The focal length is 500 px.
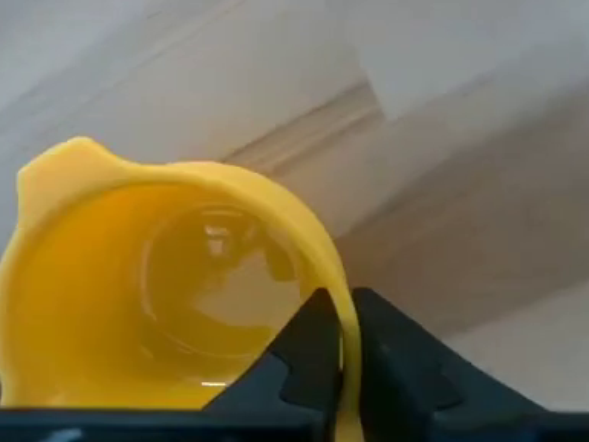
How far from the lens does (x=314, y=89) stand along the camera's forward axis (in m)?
0.119

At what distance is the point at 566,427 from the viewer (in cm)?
3.5

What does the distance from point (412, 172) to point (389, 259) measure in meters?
0.023

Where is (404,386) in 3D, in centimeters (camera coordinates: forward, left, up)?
(6.6, -1.5, -2.2)

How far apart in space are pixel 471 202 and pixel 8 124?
0.401ft

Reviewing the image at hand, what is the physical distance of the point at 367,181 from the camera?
0.399ft

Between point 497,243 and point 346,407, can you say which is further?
point 497,243

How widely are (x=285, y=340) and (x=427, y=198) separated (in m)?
0.060

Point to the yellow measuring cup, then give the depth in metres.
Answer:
(170,291), 0.130 metres

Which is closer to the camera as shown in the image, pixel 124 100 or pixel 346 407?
pixel 346 407

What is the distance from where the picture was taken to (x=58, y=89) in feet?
0.423

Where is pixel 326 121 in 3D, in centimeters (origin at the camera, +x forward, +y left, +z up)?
(12.0, -0.8, 2.4)

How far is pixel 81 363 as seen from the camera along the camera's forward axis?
0.112 m

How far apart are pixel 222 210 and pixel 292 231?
0.097ft

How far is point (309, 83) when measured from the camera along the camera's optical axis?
4.68 inches

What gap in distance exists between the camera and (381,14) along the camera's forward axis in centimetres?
11.3

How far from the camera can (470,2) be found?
110 mm
